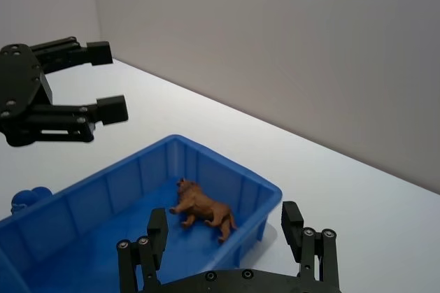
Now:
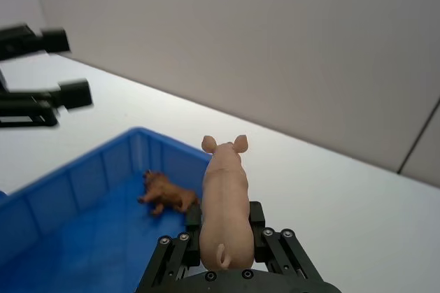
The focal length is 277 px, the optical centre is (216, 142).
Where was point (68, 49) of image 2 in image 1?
[111, 62]
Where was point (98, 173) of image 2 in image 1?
[134, 178]
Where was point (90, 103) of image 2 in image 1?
[126, 119]
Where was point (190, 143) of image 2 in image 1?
[225, 154]
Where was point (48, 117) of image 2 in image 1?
[85, 132]
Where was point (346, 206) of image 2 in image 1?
[392, 236]
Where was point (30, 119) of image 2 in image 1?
[69, 134]
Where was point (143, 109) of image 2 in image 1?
[183, 113]
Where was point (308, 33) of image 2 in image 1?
[361, 44]
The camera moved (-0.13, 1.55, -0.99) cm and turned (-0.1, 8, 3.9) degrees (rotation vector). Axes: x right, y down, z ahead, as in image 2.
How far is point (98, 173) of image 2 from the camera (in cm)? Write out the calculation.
Same point in image 1: (134, 178)
Lens distortion: small
With the camera's turn undone = (134, 178) rotated by (0.1, -8, -3.9) degrees = (93, 187)
Disparity in y = 187 - 173 = 14 px
Pixels from centre = 187 - 142 = 45 px
Depth = (focal length · move down - pixels from centre · move ahead) / disparity = (277 · 1.55 - 45 · (-0.99)) / 14 = (429.35 - (-44.55)) / 14 = 473.9 / 14 = 33.9 cm
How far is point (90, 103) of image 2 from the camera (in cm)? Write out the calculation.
Same point in image 1: (126, 119)
Lens distortion: small
With the camera's turn undone = (126, 119) rotated by (0.1, -8, -3.9) degrees = (79, 125)
Disparity in y = 125 - 103 = 22 px
Pixels from centre = 125 - 142 = -17 px
Depth = (focal length · move down - pixels from centre · move ahead) / disparity = (277 · 1.55 - (-17) · (-0.99)) / 22 = (429.35 - 16.83) / 22 = 412.52 / 22 = 18.8 cm
